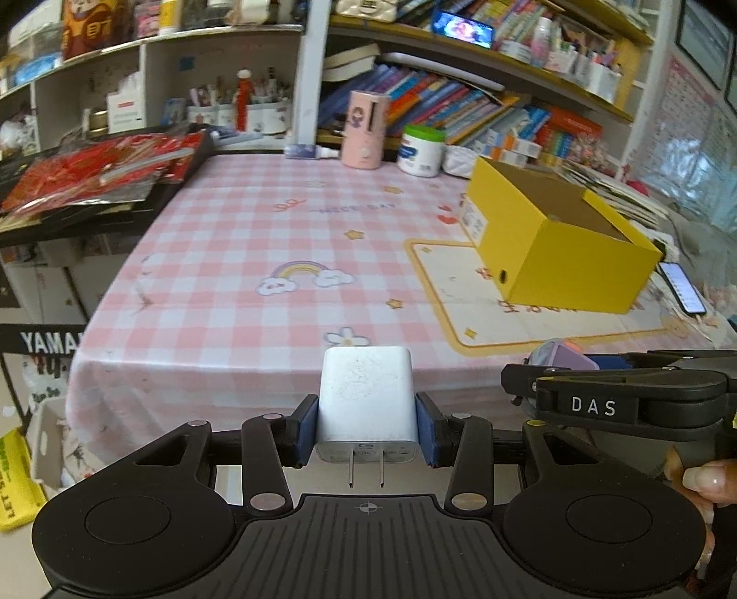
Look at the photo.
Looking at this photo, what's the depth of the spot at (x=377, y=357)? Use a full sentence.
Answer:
The spot at (x=377, y=357) appears at a camera distance of 15.2 centimetres.
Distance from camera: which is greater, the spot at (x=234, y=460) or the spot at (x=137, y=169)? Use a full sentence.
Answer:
Ranking the spot at (x=234, y=460) and the spot at (x=137, y=169) by depth, the farther comes out as the spot at (x=137, y=169).
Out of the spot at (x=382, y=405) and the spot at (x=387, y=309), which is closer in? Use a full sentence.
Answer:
Between the spot at (x=382, y=405) and the spot at (x=387, y=309), the one that comes first in depth is the spot at (x=382, y=405).
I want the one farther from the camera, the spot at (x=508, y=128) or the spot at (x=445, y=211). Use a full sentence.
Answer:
Comparing how far the spot at (x=508, y=128) and the spot at (x=445, y=211) are from the camera, the farther is the spot at (x=508, y=128).
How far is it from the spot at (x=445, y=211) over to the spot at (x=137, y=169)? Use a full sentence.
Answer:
The distance from the spot at (x=445, y=211) to the spot at (x=137, y=169) is 52.9 centimetres.
